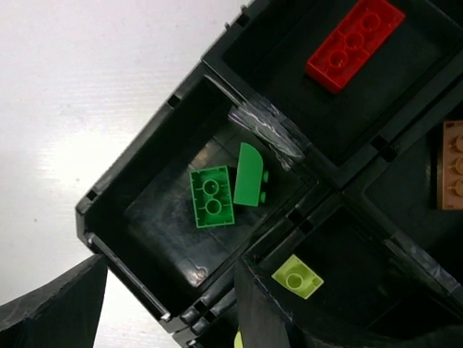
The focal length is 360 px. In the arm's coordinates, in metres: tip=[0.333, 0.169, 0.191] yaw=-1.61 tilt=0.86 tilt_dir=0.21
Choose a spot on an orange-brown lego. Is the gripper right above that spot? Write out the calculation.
Orange-brown lego: at (454, 161)
Where the gripper would land: (232, 231)
Error right in the image ≈ 0.161 m
Error up in the image ≈ 0.056 m
Image right, in the arm's axes = (cos(yaw), sin(yaw)) = (cos(-1.61), sin(-1.61)) = (-0.039, -0.999)
Image up, in the arm's axes = (-sin(yaw), cos(yaw)) = (0.999, -0.039)
Move = error right * image right + error up * image up = 0.161 * (-0.039, -0.999) + 0.056 * (0.999, -0.039) = (0.050, -0.163) m
Goal = tip + move = (0.333, 0.169) + (0.050, -0.163) = (0.383, 0.006) m
Distance to move = sqrt(0.050^2 + (-0.163)^2) = 0.170 m
Lined up (within 0.02 m)? 0.170 >= 0.02, so no
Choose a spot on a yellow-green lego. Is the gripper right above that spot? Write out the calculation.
Yellow-green lego: at (294, 276)
Where the gripper would land: (232, 231)
Error right in the image ≈ 0.052 m
Error up in the image ≈ -0.033 m
Image right, in the arm's axes = (cos(yaw), sin(yaw)) = (cos(-1.61), sin(-1.61)) = (-0.039, -0.999)
Image up, in the arm's axes = (-sin(yaw), cos(yaw)) = (0.999, -0.039)
Move = error right * image right + error up * image up = 0.052 * (-0.039, -0.999) + (-0.033) * (0.999, -0.039) = (-0.035, -0.051) m
Goal = tip + move = (0.333, 0.169) + (-0.035, -0.051) = (0.298, 0.118) m
Distance to move = sqrt((-0.035)^2 + (-0.051)^2) = 0.062 m
Lined up (within 0.02 m)? 0.062 >= 0.02, so no
